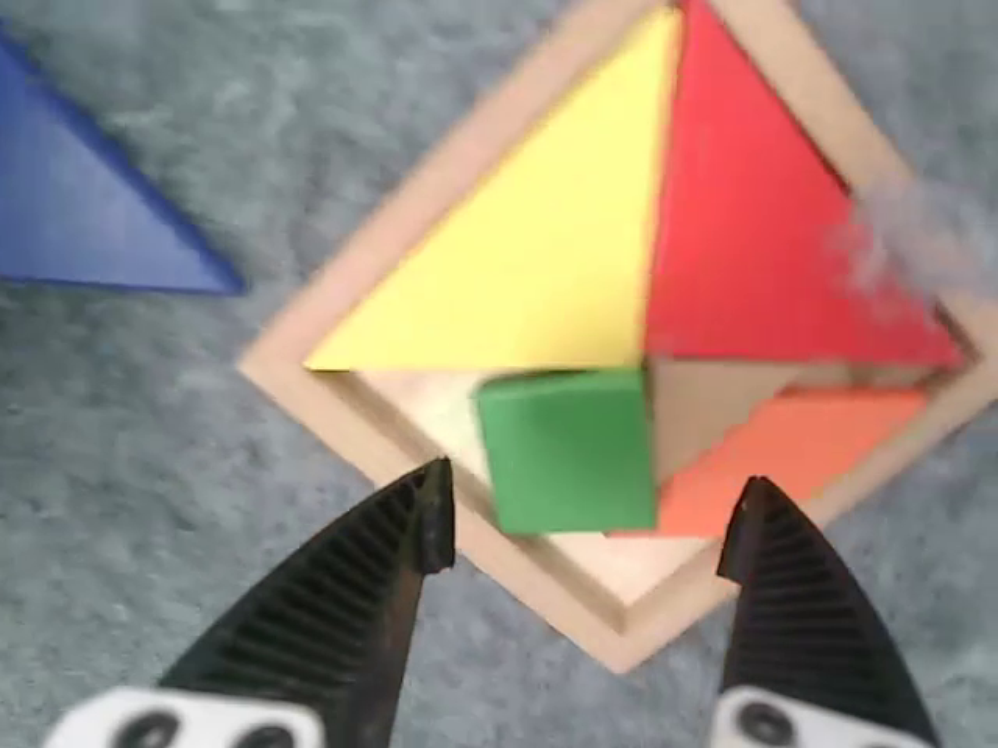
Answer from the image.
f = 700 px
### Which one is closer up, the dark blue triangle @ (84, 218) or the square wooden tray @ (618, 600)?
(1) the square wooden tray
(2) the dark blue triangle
(2)

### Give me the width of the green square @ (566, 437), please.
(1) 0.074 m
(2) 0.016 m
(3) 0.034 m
(3)

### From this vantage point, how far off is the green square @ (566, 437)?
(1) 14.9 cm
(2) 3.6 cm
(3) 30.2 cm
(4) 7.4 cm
(1)

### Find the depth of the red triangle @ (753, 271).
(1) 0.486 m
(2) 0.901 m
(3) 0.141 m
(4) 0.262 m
(3)

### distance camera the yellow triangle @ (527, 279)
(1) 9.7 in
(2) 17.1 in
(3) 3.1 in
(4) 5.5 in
(4)

